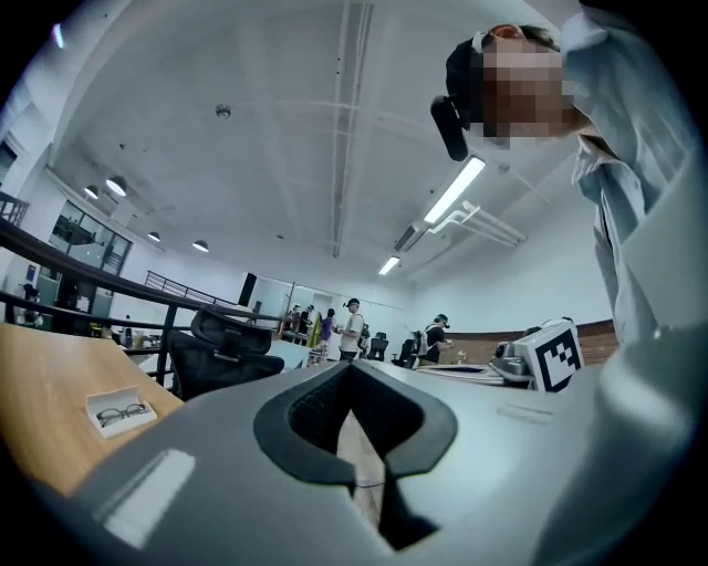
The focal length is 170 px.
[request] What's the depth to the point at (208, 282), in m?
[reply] 4.67 meters.
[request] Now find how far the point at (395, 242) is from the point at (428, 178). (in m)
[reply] 2.10 meters.
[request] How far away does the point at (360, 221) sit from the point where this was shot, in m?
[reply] 3.88 meters.
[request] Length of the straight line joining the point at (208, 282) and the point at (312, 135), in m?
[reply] 5.48 meters.
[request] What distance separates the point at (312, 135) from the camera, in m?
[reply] 2.10 meters.
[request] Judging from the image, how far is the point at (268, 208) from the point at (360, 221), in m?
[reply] 2.48 meters.
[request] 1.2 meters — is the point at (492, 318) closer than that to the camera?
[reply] No.
